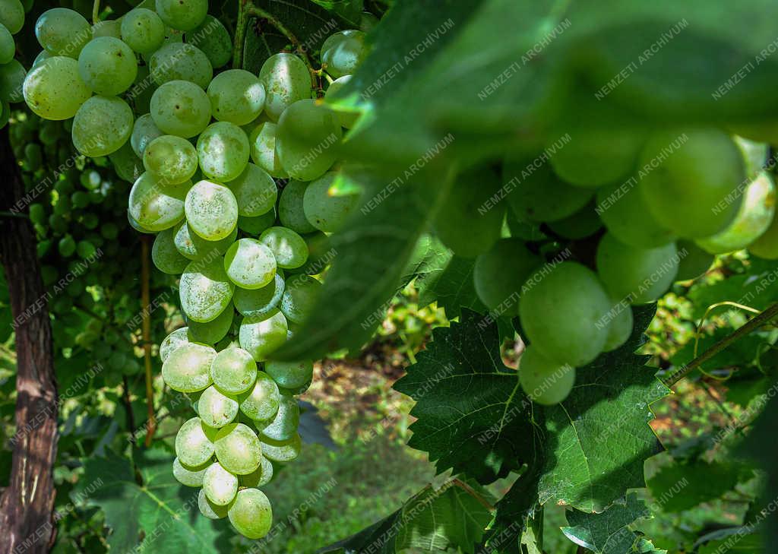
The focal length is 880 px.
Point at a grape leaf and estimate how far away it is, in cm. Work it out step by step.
Position in the image: (604, 427)
Endpoints: (571, 505), (652, 304)
Apparent size = sqrt((652 - 571)**2 + (505 - 304)**2) = 217 px
Real size ~ 7.0 cm
Depth = focal length * real size / apparent size = 880 * 7.0 / 217 = 28.4 cm
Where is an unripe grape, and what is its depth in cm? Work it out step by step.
Position in the image: (564, 313)
Endpoints: (551, 266), (580, 365)
Apparent size = sqrt((580 - 551)**2 + (365 - 266)**2) = 103 px
Real size ~ 2.2 cm
Depth = focal length * real size / apparent size = 880 * 2.2 / 103 = 18.8 cm
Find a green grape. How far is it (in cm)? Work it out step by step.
Position in the image: (692, 181)
Endpoints: (688, 129), (697, 237)
Apparent size = sqrt((697 - 688)**2 + (237 - 129)**2) = 108 px
Real size ~ 2.0 cm
Depth = focal length * real size / apparent size = 880 * 2.0 / 108 = 16.3 cm
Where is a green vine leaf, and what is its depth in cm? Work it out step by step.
Position in the image: (469, 403)
Endpoints: (444, 328), (494, 479)
Apparent size = sqrt((494 - 444)**2 + (479 - 328)**2) = 159 px
Real size ~ 5.6 cm
Depth = focal length * real size / apparent size = 880 * 5.6 / 159 = 31.0 cm
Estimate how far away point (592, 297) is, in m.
0.185
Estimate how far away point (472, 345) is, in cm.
31.2
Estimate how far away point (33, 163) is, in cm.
43.7
